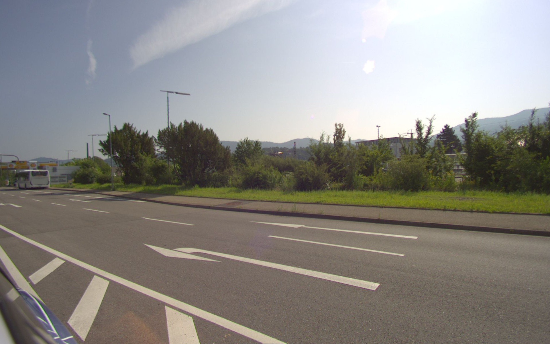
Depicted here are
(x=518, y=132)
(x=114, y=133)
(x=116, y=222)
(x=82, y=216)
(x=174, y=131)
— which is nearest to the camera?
(x=116, y=222)

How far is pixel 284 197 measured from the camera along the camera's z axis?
14.6 meters

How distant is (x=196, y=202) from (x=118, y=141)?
881 inches

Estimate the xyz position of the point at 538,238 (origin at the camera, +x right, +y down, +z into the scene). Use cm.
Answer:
(571, 140, 610)

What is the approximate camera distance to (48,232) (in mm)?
8275

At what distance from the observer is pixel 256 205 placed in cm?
1309

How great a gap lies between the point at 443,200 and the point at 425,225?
3971 mm

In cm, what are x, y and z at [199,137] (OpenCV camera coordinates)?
(-598, -270, 2393)

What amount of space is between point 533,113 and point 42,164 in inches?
3554

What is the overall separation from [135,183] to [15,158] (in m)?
42.6

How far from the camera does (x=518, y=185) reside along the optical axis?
499 inches

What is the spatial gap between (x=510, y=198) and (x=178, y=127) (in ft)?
77.0

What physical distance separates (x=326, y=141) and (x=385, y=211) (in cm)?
1093

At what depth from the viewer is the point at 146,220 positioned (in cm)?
1035

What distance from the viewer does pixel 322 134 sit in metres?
23.3

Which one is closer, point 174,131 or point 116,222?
point 116,222

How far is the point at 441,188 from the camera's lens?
571 inches

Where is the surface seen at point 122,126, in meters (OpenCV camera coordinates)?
(-18.69, -5.46, 36.11)

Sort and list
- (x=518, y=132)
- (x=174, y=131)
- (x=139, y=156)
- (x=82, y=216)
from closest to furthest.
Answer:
(x=82, y=216)
(x=518, y=132)
(x=174, y=131)
(x=139, y=156)

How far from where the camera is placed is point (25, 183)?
150 feet

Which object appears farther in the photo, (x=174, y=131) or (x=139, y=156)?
(x=139, y=156)

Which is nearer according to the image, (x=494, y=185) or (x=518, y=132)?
(x=494, y=185)

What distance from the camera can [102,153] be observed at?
1370 inches
